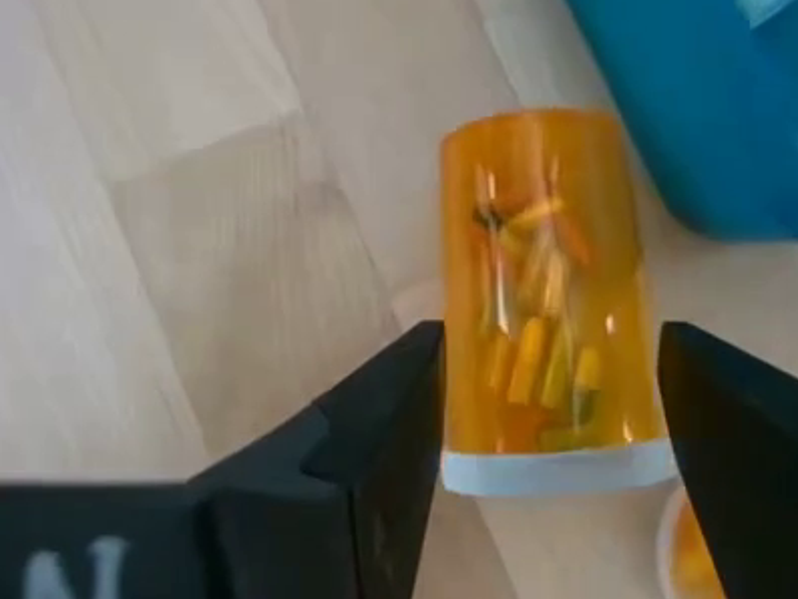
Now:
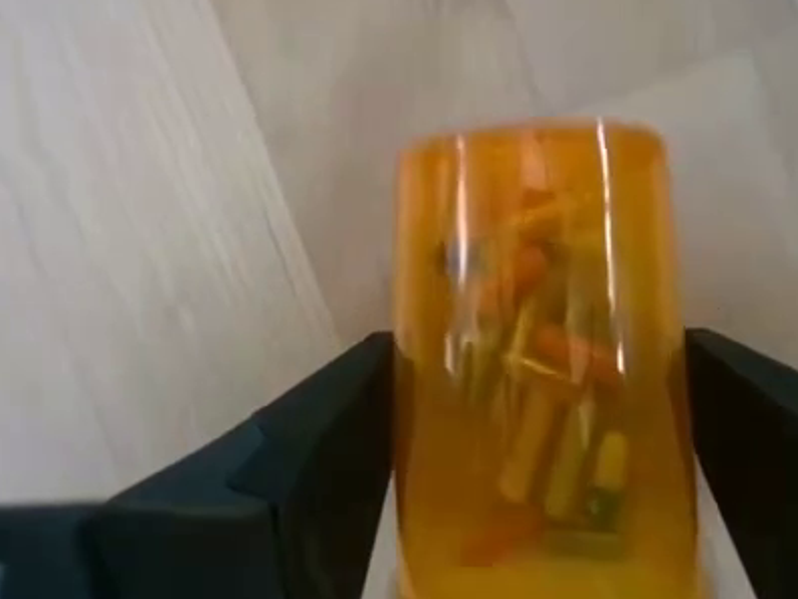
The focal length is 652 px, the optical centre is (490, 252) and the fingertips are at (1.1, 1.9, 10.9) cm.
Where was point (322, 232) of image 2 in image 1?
[205, 390]
